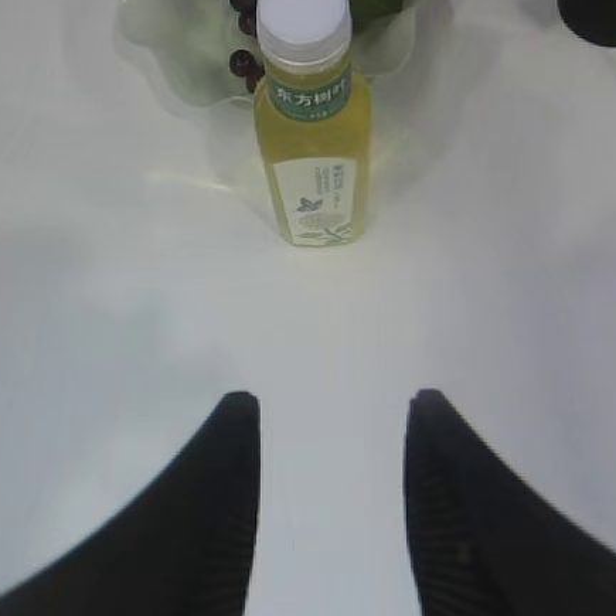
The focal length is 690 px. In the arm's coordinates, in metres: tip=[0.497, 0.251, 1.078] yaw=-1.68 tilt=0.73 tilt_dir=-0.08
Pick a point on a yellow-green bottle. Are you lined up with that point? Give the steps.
Yellow-green bottle: pixel (310, 122)
Going straight down, the gripper lands at: (337, 499)
Offset right in the picture: about -0.013 m
Offset up in the picture: about 0.168 m
Picture right, in the arm's axes = (cos(yaw), sin(yaw)) = (cos(-1.68), sin(-1.68)) = (-0.109, -0.994)
Picture up, in the arm's axes = (-sin(yaw), cos(yaw)) = (0.994, -0.109)
Move = offset right * picture right + offset up * picture up = -0.013 * (-0.109, -0.994) + 0.168 * (0.994, -0.109) = (0.168, -0.005) m
Goal = tip + move = (0.497, 0.251) + (0.168, -0.005) = (0.665, 0.246) m
Length of the move = sqrt(0.168^2 + (-0.005)^2) = 0.168 m
Lined up (within 0.02 m)? 0.168 >= 0.02, so no
